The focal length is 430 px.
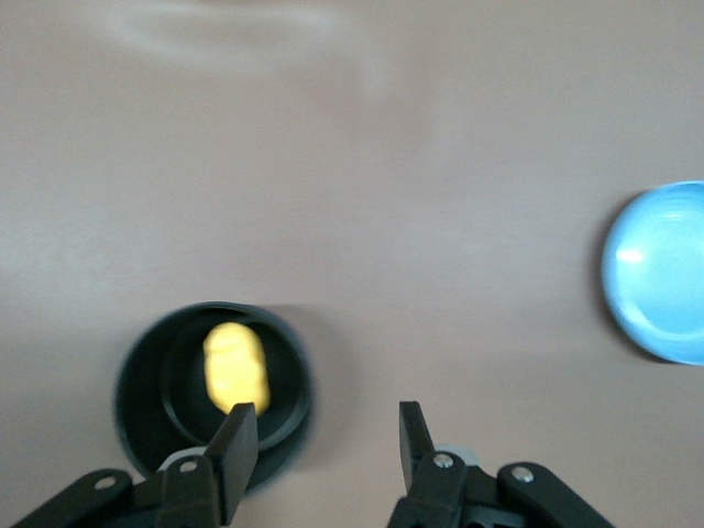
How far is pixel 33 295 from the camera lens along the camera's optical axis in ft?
1.429

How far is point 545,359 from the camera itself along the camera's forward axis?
461 mm

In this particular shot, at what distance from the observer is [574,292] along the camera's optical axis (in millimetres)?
466

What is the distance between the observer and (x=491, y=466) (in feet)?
1.478

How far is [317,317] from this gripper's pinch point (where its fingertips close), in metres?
0.288

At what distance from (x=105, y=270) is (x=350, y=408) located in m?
0.294

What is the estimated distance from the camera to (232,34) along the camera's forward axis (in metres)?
0.459

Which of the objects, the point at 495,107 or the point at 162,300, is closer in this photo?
the point at 162,300

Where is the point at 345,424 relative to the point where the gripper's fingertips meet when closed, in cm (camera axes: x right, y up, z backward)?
(0.2, -10.7, -28.3)

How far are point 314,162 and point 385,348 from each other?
8.38 inches

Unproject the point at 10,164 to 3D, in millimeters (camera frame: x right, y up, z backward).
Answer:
(-359, 106, -440)

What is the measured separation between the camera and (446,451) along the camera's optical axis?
116 millimetres

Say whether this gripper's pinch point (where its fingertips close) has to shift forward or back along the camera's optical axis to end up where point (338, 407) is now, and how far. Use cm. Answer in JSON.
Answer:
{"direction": "forward", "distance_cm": 28.3}

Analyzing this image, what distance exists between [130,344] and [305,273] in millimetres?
195

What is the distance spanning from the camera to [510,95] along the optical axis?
474 mm

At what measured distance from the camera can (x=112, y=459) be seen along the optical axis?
17.00 inches

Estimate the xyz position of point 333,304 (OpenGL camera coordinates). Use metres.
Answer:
(-0.022, -0.041, -0.451)

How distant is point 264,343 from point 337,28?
0.349 metres

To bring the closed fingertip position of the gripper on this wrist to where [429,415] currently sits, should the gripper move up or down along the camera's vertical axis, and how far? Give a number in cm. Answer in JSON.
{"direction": "down", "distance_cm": 9.9}

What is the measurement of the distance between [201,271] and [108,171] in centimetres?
14.5

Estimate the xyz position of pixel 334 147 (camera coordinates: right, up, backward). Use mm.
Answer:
(-21, 127, -459)

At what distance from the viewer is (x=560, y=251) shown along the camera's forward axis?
0.468 metres

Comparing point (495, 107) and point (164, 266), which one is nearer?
point (164, 266)

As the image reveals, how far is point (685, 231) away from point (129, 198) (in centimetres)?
60.6
